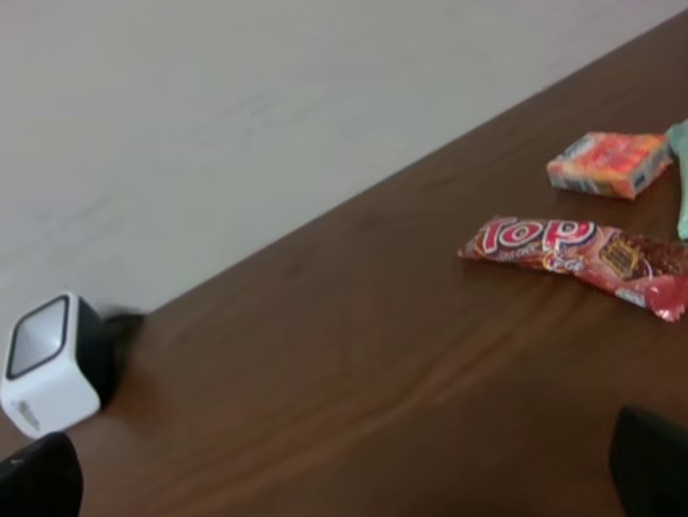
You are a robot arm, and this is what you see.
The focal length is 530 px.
**Question:** Distance of the red candy bar @ 654,272 from the gripper fingertips, in cm? Digits only.
**Answer:** 27.4

**Question:** How far in front of the tool tip does the orange snack packet @ 612,163 sit along the gripper's pointing direction, ignoring sideways offset, in cm? Digits only.
**Answer:** 30.7

**Question:** For the orange snack packet @ 612,163, what's the left/right correction for the gripper, in cm?
**Answer:** 20.3 to the right

